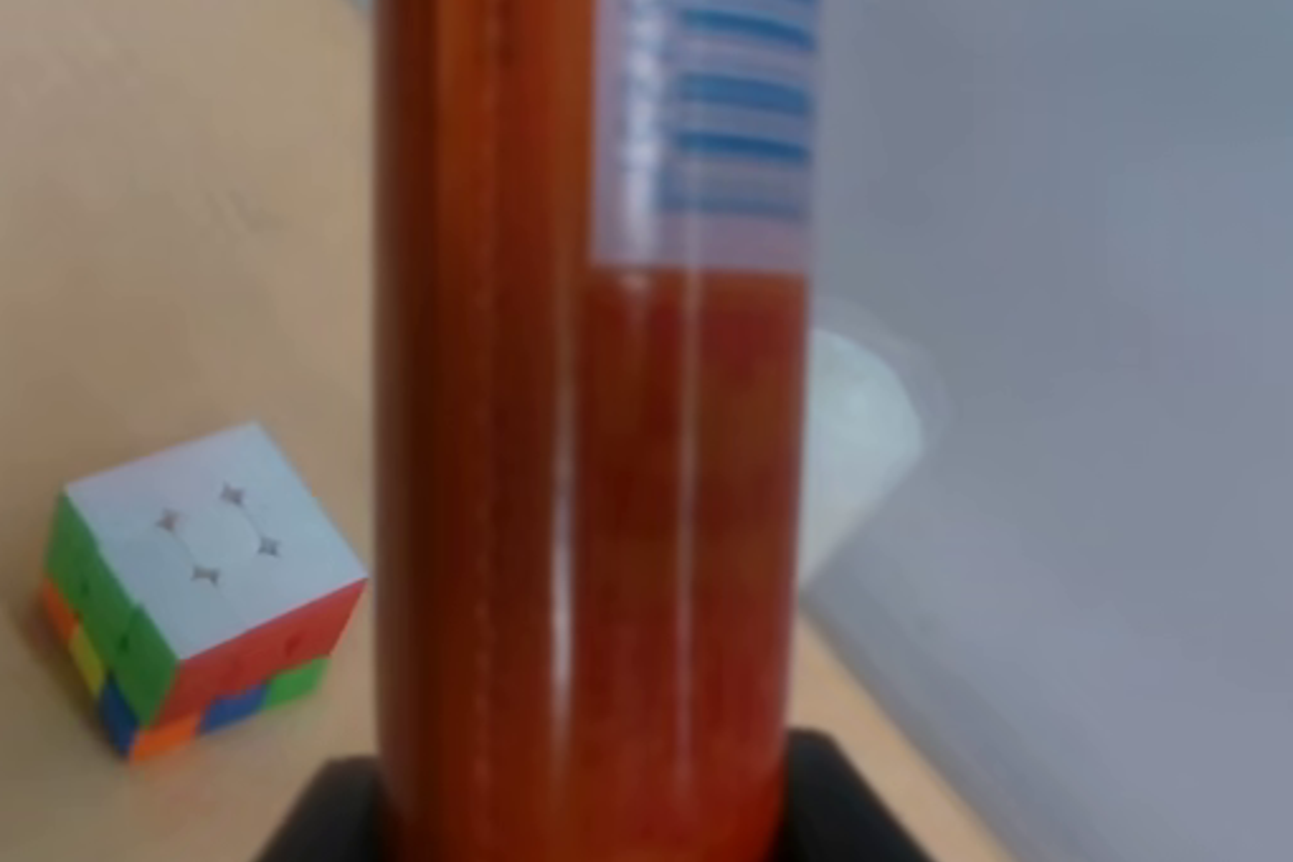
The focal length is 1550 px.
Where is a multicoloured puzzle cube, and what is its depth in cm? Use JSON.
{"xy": [201, 584], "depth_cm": 37.8}
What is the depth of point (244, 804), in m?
0.411
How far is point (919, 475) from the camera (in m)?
0.518
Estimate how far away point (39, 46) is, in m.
0.552
